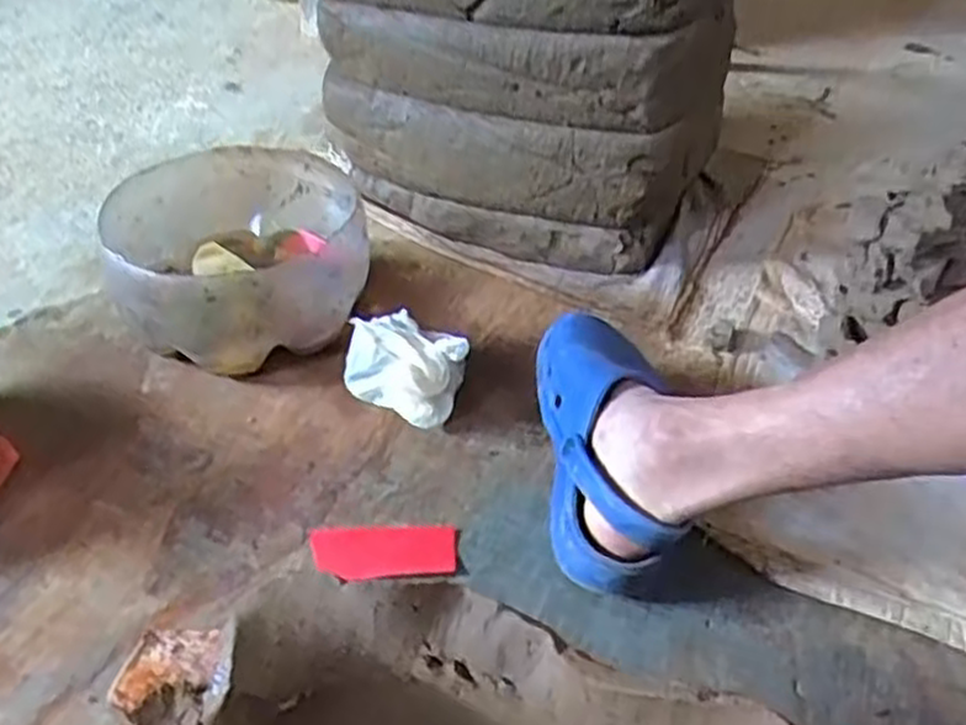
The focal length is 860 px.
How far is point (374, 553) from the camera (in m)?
0.670
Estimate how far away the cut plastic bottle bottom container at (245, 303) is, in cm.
85.4
